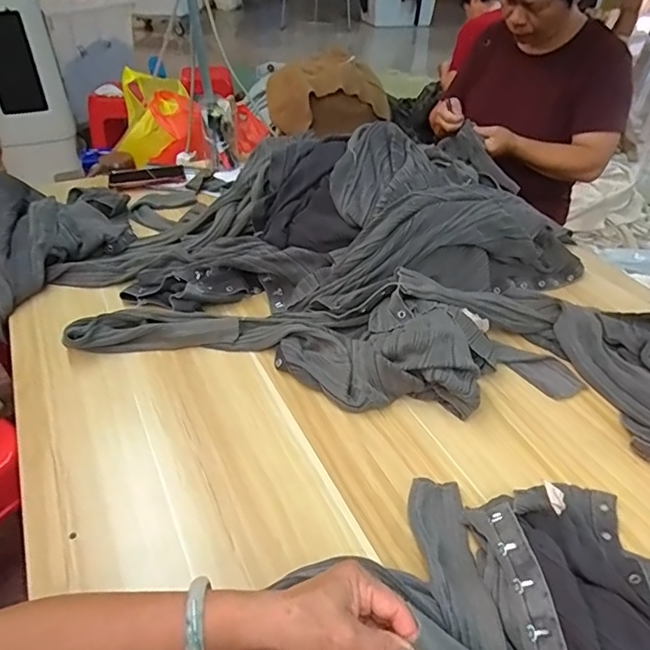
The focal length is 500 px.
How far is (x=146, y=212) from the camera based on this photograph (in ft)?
3.32

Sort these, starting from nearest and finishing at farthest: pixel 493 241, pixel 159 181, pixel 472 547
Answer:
pixel 472 547
pixel 493 241
pixel 159 181

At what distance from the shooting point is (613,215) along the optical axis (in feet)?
7.46

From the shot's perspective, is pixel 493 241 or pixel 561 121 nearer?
pixel 493 241

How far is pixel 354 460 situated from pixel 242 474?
13.1cm

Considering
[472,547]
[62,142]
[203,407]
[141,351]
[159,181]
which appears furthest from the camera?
[62,142]

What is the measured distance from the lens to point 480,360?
0.69 metres

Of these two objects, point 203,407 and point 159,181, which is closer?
point 203,407

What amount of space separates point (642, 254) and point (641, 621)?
83.70 inches

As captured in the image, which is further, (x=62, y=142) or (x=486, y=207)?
(x=62, y=142)

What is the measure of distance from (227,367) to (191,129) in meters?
0.81

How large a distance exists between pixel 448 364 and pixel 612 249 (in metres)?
1.98

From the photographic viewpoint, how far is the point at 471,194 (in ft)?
2.67

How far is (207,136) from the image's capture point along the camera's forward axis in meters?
1.16

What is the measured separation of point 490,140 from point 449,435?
0.74m

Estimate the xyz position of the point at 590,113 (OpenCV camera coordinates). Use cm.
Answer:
(58.4, -46.4, 110.3)

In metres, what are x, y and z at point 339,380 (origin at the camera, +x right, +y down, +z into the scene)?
(0.019, 0.072, 0.652)

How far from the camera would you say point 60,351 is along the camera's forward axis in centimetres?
68.2

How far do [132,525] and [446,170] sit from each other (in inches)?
27.60

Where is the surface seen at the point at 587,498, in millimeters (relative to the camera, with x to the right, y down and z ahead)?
(293, 194, 560)

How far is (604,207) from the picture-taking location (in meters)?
2.28

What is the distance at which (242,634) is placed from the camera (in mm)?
348

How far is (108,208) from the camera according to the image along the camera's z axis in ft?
3.13
